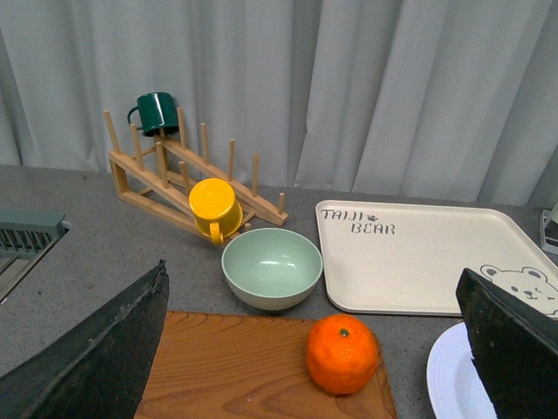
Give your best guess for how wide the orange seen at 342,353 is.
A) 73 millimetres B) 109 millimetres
A
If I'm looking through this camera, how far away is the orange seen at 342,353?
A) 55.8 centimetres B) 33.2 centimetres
B
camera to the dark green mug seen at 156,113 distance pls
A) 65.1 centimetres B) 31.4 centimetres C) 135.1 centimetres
A
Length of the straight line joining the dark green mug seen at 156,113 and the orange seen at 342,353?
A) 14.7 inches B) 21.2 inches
B
